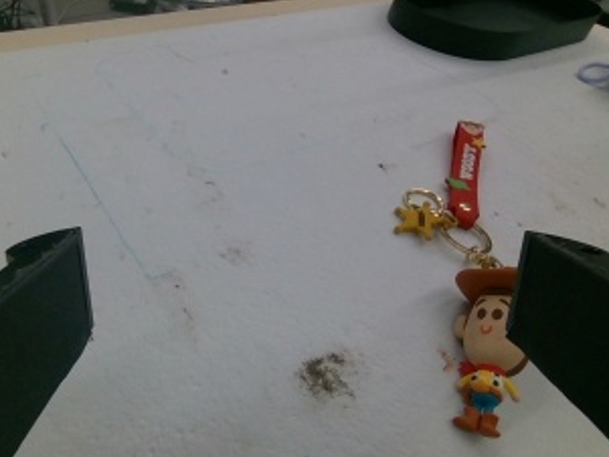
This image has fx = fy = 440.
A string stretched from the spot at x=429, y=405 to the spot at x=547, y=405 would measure 5.2 centimeters.
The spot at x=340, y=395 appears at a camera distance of 17.7 centimeters.
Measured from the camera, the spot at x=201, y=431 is 15.5 centimeters away.
